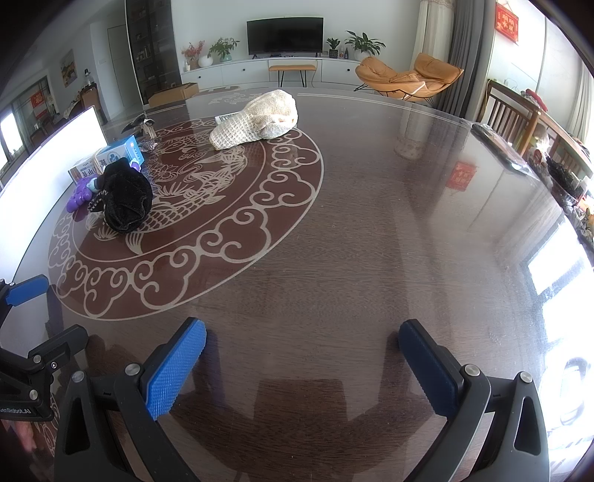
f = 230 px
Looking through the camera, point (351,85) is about 206.5 cm away.
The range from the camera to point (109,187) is 13.5 cm.
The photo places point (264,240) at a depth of 15.2 cm.
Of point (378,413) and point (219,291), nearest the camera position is point (378,413).
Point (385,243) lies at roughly 15.1 cm from the camera.
